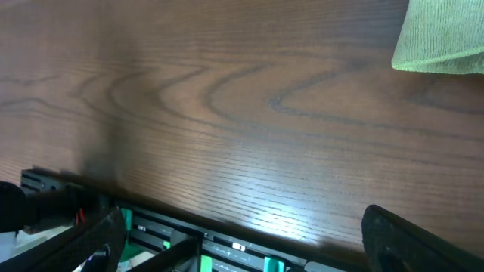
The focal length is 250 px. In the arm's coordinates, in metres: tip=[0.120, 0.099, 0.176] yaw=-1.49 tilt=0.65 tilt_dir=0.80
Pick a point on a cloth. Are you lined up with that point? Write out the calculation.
Cloth: at (441, 40)
Spot straight below the gripper: (319, 175)
Offset right in the image: about 0.100 m
Offset up in the image: about 0.115 m
Image right, in the arm's axes = (cos(yaw), sin(yaw)) = (cos(-1.49), sin(-1.49)) = (0.081, -0.997)
Image up, in the arm's axes = (-sin(yaw), cos(yaw)) = (0.997, 0.081)
Move = offset right * image right + offset up * image up = 0.100 * (0.081, -0.997) + 0.115 * (0.997, 0.081) = (0.123, -0.090) m
Goal = tip + move = (0.120, 0.099) + (0.123, -0.090) = (0.243, 0.009) m
Length of the move = sqrt(0.123^2 + (-0.090)^2) = 0.152 m
Lined up (within 0.02 m)? 0.152 >= 0.02, so no
